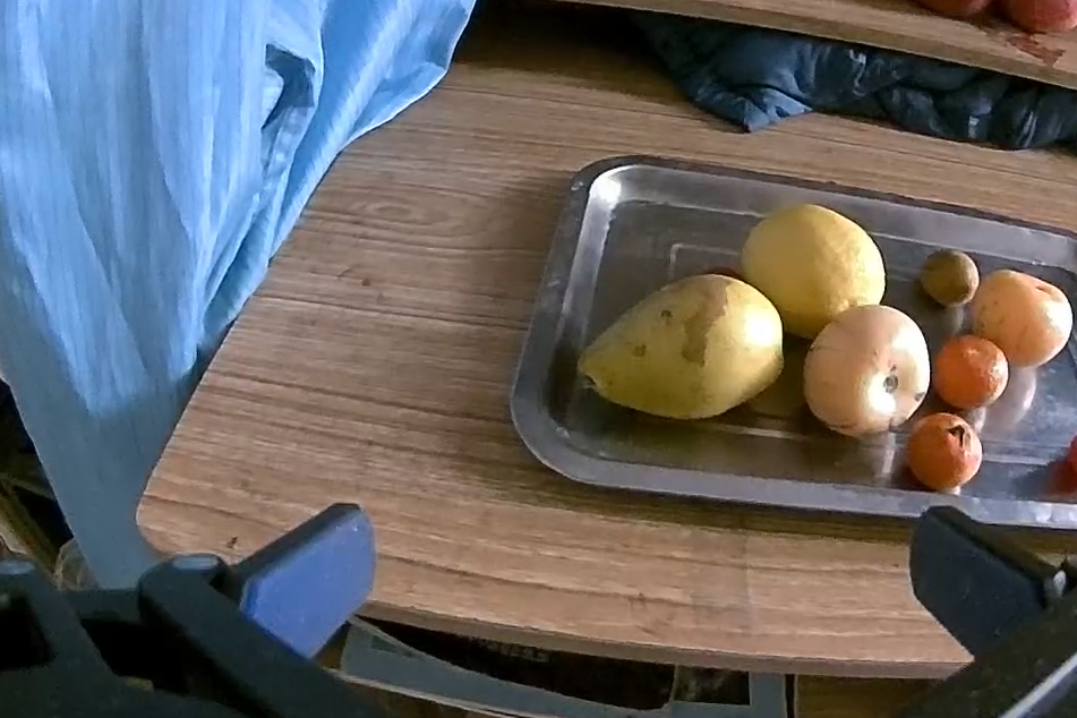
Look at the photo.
<question>How far should the jaws open to grab the yellow pear at pixel 701,343?</question>
<answer>6.6 centimeters</answer>
<question>Determine the distance from the steel tray at pixel 638,221 to the yellow pear at pixel 701,343.</question>
<answer>13.5 centimeters</answer>
<question>how far away is the steel tray from the camera in this shot</question>
<answer>41.2 centimeters</answer>
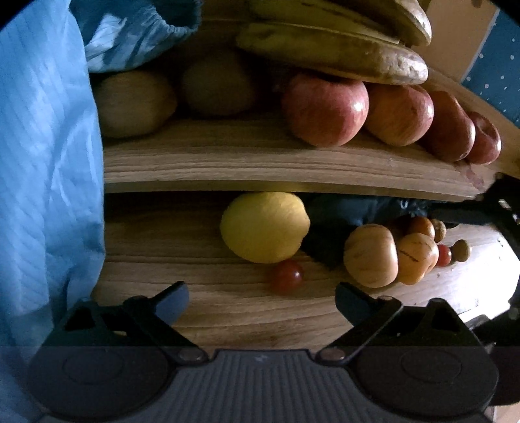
<question>How far should the jaws open to grab the lemon at pixel 262,226?</question>
<answer>6.2 centimeters</answer>
<question>Determine the distance from the small red cherry tomato at pixel 286,276 to the lemon at pixel 262,226.</question>
<answer>4.2 centimeters</answer>
<question>how far away is the small red cherry tomato at pixel 286,276 from the camera in this shot</question>
<answer>16.8 centimeters</answer>
